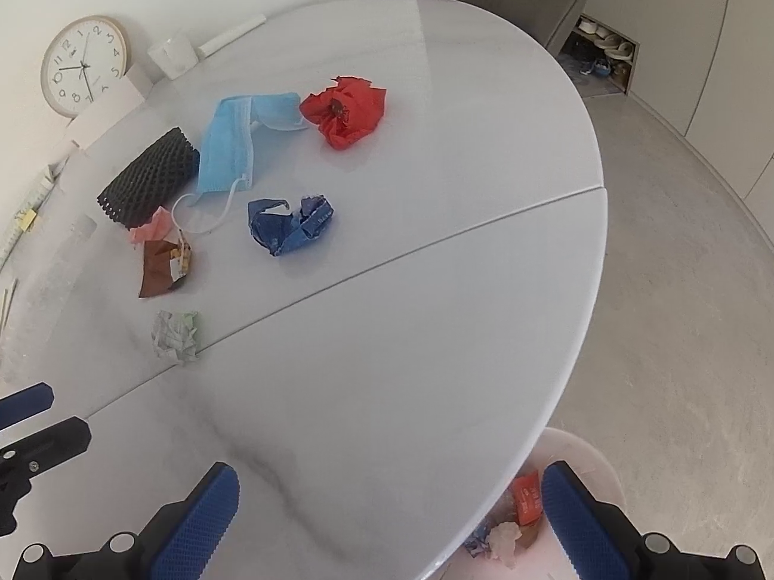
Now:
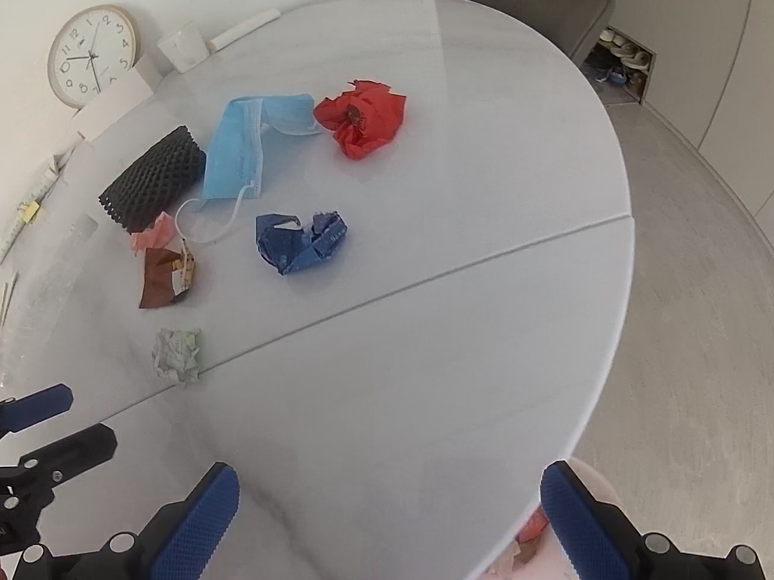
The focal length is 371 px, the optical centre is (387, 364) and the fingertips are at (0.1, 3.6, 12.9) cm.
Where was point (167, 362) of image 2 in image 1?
[167, 342]
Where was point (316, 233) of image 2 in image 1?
[304, 215]
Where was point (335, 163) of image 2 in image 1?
[322, 154]
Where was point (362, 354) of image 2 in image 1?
[350, 324]
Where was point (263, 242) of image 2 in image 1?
[255, 225]
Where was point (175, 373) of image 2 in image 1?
[174, 352]
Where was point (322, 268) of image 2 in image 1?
[311, 248]
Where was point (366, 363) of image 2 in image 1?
[354, 332]
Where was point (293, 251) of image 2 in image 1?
[283, 233]
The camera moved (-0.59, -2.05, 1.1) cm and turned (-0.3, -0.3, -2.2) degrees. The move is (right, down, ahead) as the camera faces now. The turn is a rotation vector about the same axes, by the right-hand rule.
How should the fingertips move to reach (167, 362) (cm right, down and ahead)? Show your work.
In image 1: (167, 342)
Lens distortion: too large to triangulate
Estimated depth ≈ 20.9 cm
Right of the camera ≈ -14.2 cm
Down from the camera ≈ -0.1 cm
Offset = (right, down, depth) - fingertips = (-14.2, -0.1, 20.9) - (0.1, 3.6, 12.9) = (-14.3, -3.7, 8.0) cm
Between the fingers? no
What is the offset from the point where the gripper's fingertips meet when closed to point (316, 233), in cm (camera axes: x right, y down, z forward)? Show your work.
In image 1: (304, 215)
Lens distortion: too large to triangulate
Estimated depth ≈ 21.9 cm
Right of the camera ≈ -4.5 cm
Down from the camera ≈ -8.2 cm
Offset = (right, down, depth) - fingertips = (-4.5, -8.2, 21.9) - (0.1, 3.6, 12.9) = (-4.6, -11.8, 9.0) cm
Between the fingers? no
